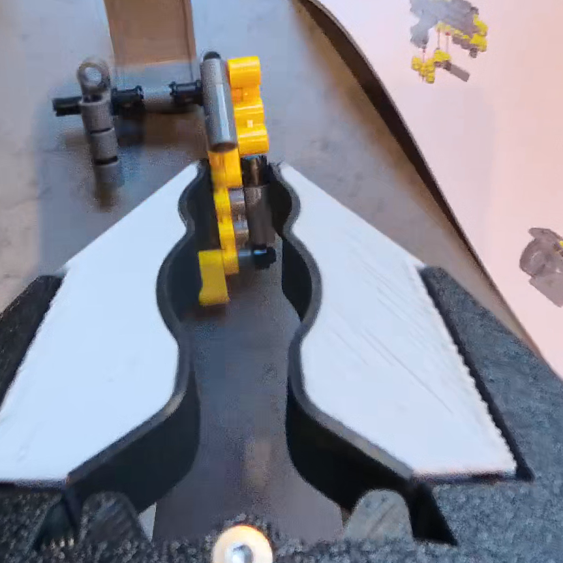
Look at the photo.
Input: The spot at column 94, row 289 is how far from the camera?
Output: 9.0 cm
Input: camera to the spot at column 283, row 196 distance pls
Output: 12.5 cm
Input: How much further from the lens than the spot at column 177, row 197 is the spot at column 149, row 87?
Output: 2.2 cm
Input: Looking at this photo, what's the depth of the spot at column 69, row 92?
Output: 14.5 cm
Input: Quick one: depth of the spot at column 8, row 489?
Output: 6.3 cm
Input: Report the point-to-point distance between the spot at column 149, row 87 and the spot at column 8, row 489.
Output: 10.6 cm
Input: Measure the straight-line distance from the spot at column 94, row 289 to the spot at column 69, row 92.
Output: 8.5 cm
